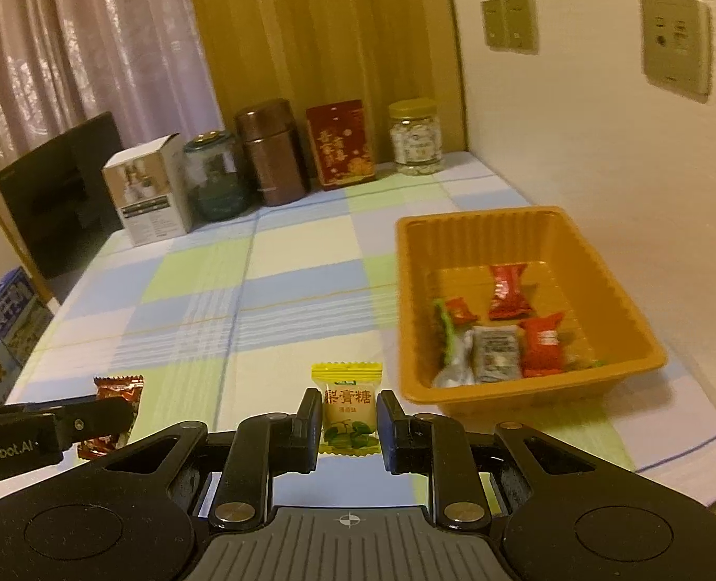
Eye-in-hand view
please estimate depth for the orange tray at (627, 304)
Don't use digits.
Eleven inches.
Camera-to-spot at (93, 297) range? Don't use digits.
Twenty-three inches.
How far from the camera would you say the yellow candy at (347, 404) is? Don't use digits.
Five inches.
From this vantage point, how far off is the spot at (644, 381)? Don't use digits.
Twelve inches.
